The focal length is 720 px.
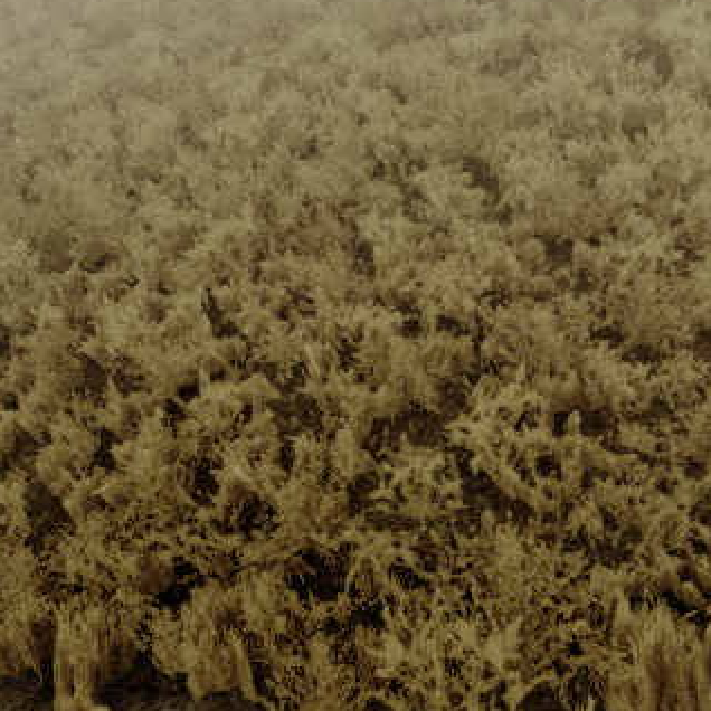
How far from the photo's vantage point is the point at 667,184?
5478mm

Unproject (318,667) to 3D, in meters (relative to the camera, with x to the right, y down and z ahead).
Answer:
(-0.20, 1.40, 3.68)

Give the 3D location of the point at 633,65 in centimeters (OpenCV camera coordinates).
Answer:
(250, -263, 635)

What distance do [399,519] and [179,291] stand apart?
8.08ft

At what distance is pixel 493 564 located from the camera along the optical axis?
3891 millimetres

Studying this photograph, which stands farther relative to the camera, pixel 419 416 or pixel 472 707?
pixel 419 416

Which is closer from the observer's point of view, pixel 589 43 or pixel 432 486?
pixel 432 486

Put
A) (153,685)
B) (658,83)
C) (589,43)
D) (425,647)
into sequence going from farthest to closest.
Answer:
1. (658,83)
2. (589,43)
3. (153,685)
4. (425,647)

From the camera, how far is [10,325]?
618 centimetres

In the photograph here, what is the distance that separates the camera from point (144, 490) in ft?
15.2

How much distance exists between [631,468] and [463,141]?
3.03 m

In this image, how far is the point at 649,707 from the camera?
139 inches

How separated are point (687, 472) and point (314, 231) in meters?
3.12

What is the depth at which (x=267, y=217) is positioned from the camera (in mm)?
6513

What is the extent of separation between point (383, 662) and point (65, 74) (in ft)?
26.5

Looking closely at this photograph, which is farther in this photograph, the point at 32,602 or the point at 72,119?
the point at 72,119

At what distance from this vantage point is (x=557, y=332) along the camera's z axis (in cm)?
467

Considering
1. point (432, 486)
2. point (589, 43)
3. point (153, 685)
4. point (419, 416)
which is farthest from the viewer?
point (589, 43)

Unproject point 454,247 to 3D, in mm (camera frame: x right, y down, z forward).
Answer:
(757, -872, 5590)

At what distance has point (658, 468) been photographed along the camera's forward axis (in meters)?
4.16

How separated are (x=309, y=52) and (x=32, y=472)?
17.1 feet

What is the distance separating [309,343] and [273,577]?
67.6 inches

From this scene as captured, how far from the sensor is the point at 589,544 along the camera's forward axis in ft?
14.1
